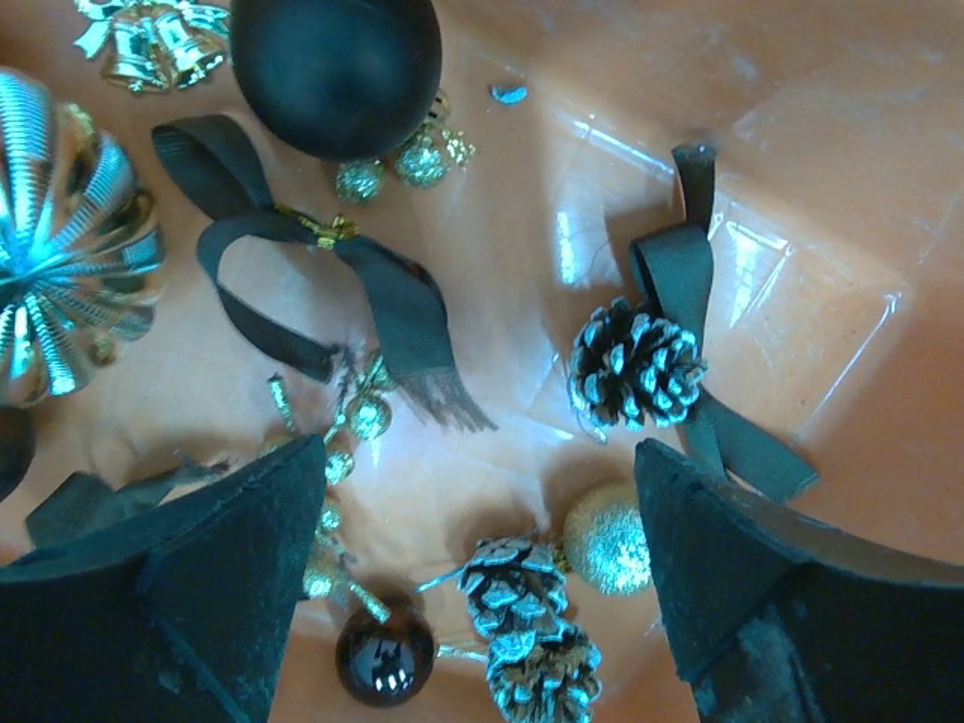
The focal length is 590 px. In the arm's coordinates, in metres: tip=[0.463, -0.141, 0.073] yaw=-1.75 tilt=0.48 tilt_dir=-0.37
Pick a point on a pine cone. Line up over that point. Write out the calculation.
Pine cone: at (637, 365)
Going straight down, the gripper lands at: (463, 363)
Error right in the image ≈ 0.047 m
Error up in the image ≈ 0.012 m
Image right, in the arm's axes = (cos(yaw), sin(yaw)) = (cos(-1.75), sin(-1.75)) = (-0.178, -0.984)
Image up, in the arm's axes = (-sin(yaw), cos(yaw)) = (0.984, -0.178)
Move = error right × image right + error up × image up = 0.047 × (-0.178, -0.984) + 0.012 × (0.984, -0.178) = (0.003, -0.048) m
Goal = tip + move = (0.463, -0.141) + (0.003, -0.048) = (0.466, -0.189) m
Length of the move = √(0.003² + (-0.048)²) = 0.048 m
Lined up before moving (within 0.02 m)? 0.048 ≥ 0.02, so no
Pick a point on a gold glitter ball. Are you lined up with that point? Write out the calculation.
Gold glitter ball: at (604, 538)
Going straight down, the gripper lands at: (463, 363)
Error right in the image ≈ 0.045 m
Error up in the image ≈ -0.051 m
Image right, in the arm's axes = (cos(yaw), sin(yaw)) = (cos(-1.75), sin(-1.75)) = (-0.178, -0.984)
Image up, in the arm's axes = (-sin(yaw), cos(yaw)) = (0.984, -0.178)
Move = error right × image right + error up × image up = 0.045 × (-0.178, -0.984) + (-0.051) × (0.984, -0.178) = (-0.058, -0.035) m
Goal = tip + move = (0.463, -0.141) + (-0.058, -0.035) = (0.405, -0.176) m
Length of the move = √((-0.058)² + (-0.035)²) = 0.068 m
Lined up (within 0.02 m)? 0.068 ≥ 0.02, so no
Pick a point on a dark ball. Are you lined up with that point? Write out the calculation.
Dark ball: at (339, 76)
Going straight down, the gripper lands at: (463, 363)
Error right in the image ≈ -0.028 m
Error up in the image ≈ 0.084 m
Image right, in the arm's axes = (cos(yaw), sin(yaw)) = (cos(-1.75), sin(-1.75)) = (-0.178, -0.984)
Image up, in the arm's axes = (-sin(yaw), cos(yaw)) = (0.984, -0.178)
Move = error right × image right + error up × image up = -0.028 × (-0.178, -0.984) + 0.084 × (0.984, -0.178) = (0.088, 0.013) m
Goal = tip + move = (0.463, -0.141) + (0.088, 0.013) = (0.551, -0.128) m
Length of the move = √(0.088² + 0.013²) = 0.089 m
Lined up (within 0.02 m)? 0.089 ≥ 0.02, so no
